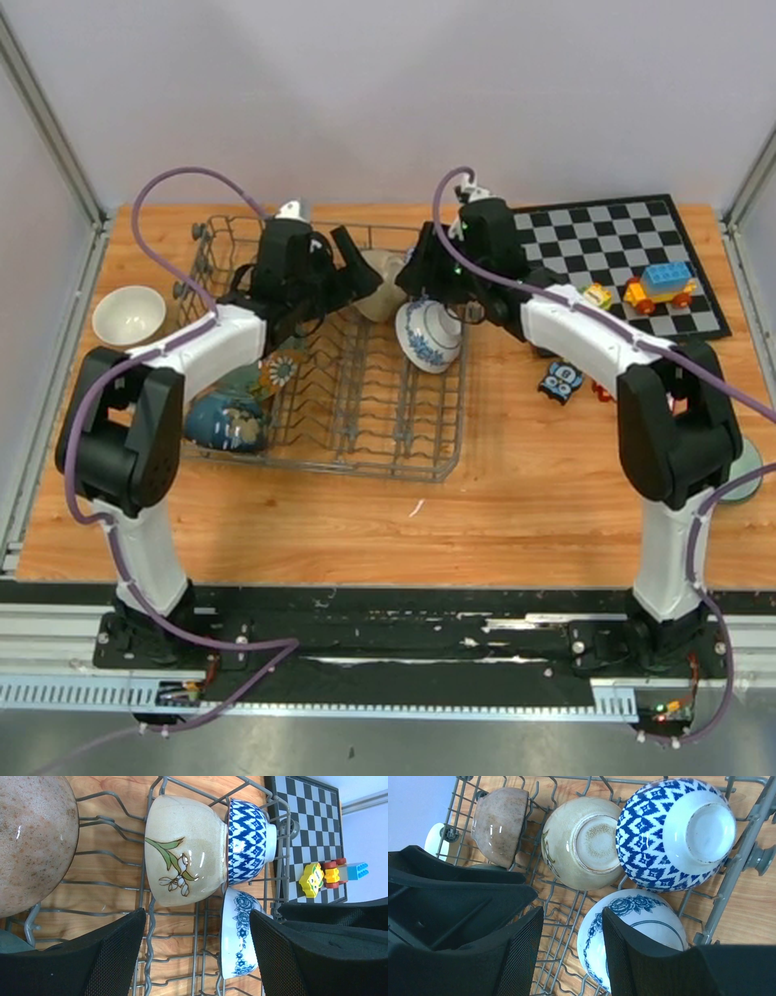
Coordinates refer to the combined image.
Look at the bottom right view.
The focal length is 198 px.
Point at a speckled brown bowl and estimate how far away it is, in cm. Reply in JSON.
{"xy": [500, 821], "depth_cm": 26.5}
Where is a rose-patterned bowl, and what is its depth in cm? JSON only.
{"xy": [635, 909], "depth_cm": 17.8}
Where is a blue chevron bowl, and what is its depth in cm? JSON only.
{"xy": [671, 831], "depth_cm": 15.4}
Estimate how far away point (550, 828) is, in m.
0.21
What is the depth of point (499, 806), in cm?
26.5
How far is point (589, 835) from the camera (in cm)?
19.0
